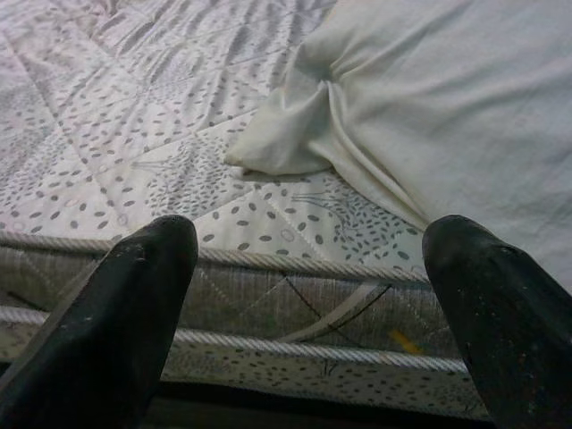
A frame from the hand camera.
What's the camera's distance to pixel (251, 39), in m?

0.503 meters

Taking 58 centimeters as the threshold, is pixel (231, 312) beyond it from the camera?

no

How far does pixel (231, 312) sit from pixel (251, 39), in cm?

39.3 centimeters

